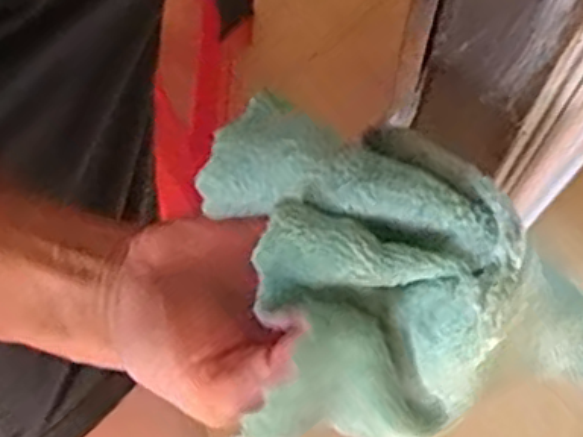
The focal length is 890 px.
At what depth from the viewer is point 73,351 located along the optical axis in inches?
13.84

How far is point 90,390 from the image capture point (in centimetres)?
50.6

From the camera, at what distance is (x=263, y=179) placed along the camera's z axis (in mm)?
307

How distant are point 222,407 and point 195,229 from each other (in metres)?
0.080

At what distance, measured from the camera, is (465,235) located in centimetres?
27.9

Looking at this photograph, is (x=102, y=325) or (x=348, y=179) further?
(x=102, y=325)

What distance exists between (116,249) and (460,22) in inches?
6.17

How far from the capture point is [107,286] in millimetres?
341

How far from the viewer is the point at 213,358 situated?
0.305 metres

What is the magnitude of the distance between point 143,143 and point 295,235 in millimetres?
272

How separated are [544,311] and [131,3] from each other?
0.352 meters

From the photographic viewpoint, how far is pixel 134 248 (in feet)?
1.144

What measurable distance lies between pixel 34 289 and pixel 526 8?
0.210 metres

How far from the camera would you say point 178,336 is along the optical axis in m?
0.311

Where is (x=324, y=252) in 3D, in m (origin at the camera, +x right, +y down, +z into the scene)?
(0.011, 0.011, 0.288)

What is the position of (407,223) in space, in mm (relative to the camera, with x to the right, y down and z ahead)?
(37, 2, 286)

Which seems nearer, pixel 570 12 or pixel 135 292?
pixel 570 12

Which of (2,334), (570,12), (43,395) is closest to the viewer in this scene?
(570,12)

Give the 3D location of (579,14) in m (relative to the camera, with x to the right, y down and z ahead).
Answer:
(0.082, -0.058, 0.255)

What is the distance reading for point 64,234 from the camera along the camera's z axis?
0.360m

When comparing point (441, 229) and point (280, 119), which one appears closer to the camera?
point (441, 229)

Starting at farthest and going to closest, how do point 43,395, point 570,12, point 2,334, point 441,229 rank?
1. point 43,395
2. point 2,334
3. point 441,229
4. point 570,12
